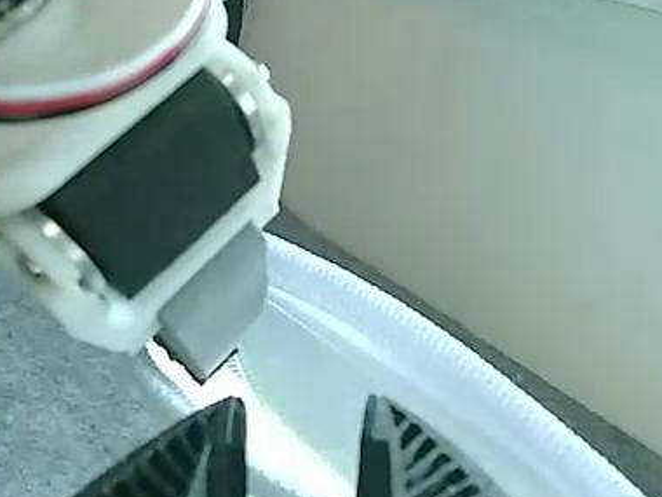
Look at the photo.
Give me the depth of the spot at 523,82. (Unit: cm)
The camera is 52.2 centimeters from the spot at 523,82.
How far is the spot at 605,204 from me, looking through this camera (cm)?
It's about 48.9 centimeters away.
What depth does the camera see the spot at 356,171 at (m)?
Approximately 0.643 meters.
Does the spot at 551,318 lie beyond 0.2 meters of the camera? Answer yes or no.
yes
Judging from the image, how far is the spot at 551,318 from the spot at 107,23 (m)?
That's roughly 0.455 meters.
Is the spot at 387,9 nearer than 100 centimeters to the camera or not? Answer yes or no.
yes
